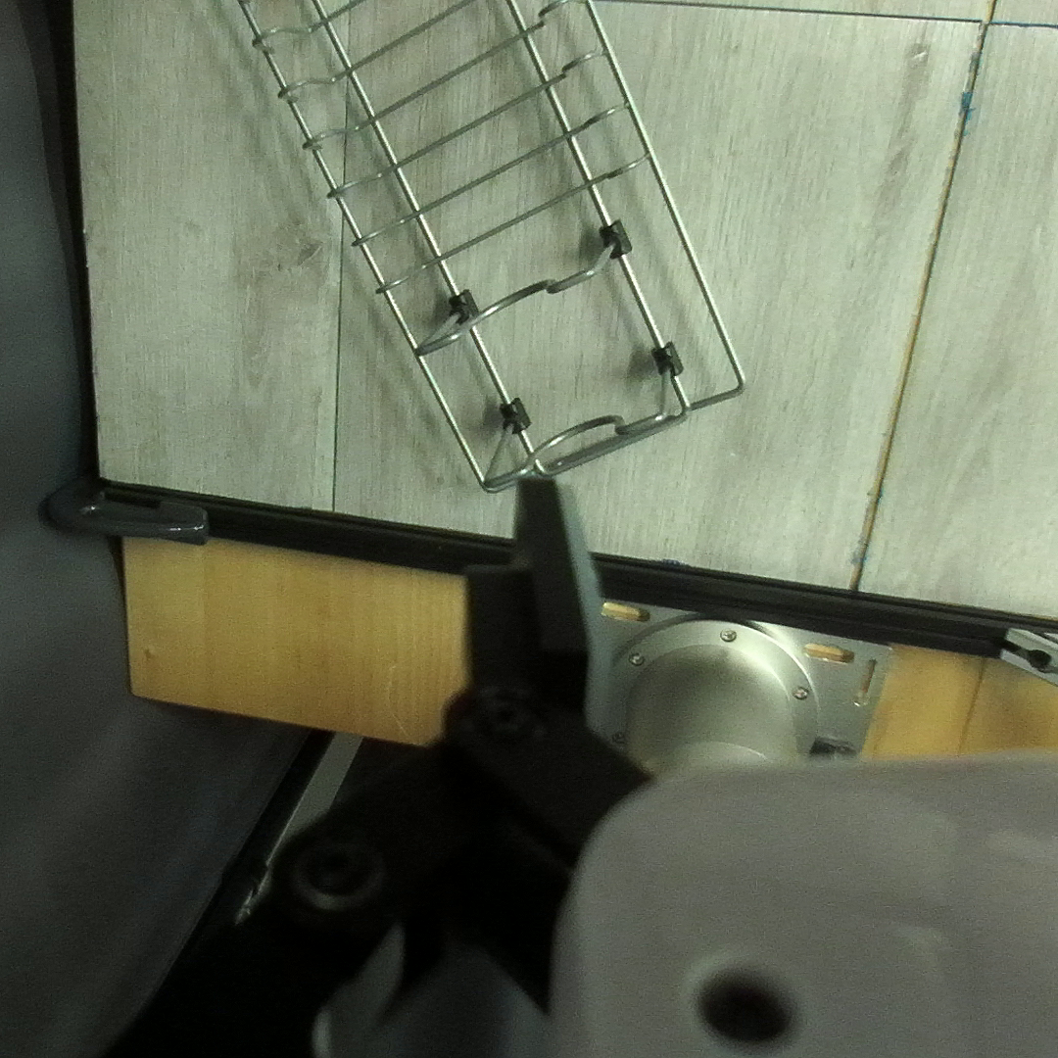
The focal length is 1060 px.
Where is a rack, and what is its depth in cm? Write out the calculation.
Position in the image: (499, 177)
Endpoints: (360, 254), (646, 130)
Size in the image = √((646 − 360)² + (254 − 130)²) = 312 px
Physical size ≈ 16.6 cm
Depth = focal length × physical size / size in the image = 1060 × 16.6 / 312 = 56.4 cm
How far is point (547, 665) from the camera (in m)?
0.110
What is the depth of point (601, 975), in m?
0.070
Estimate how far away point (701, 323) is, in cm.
56.8
